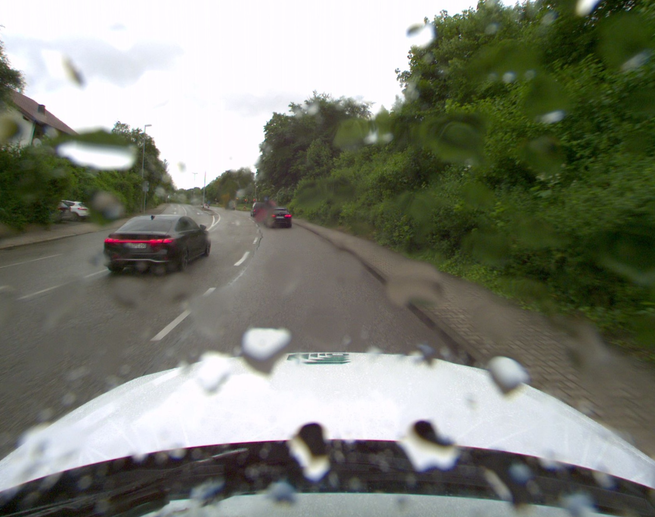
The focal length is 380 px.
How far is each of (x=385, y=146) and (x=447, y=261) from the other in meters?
18.9

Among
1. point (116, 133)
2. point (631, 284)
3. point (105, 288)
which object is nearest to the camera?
point (631, 284)

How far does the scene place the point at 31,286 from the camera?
24.8 feet

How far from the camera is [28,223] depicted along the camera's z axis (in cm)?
1924

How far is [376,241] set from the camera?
52.1 feet

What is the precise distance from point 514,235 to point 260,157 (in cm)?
5767

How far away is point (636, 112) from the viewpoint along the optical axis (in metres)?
6.56

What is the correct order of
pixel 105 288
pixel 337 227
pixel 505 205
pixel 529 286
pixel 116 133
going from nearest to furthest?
pixel 529 286 → pixel 505 205 → pixel 105 288 → pixel 337 227 → pixel 116 133

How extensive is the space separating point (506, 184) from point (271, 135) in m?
54.9

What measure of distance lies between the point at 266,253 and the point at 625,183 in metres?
10.2

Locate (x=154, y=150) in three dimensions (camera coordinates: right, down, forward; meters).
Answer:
(-20.99, -12.90, 43.84)

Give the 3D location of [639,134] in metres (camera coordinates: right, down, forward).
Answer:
(4.29, -1.70, 5.21)

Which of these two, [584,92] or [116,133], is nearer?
[584,92]

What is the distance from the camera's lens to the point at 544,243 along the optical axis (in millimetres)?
5781

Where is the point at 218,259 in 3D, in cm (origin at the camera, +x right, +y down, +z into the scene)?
(-329, 1, 1134)

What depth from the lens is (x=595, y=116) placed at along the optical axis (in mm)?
6421

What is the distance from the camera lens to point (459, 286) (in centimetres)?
701

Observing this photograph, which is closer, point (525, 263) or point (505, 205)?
point (525, 263)

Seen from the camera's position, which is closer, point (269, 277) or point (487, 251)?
point (487, 251)

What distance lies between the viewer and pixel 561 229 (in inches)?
204

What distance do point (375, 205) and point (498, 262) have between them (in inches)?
402

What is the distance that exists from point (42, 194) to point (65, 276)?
51.0ft

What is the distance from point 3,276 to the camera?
8794 mm
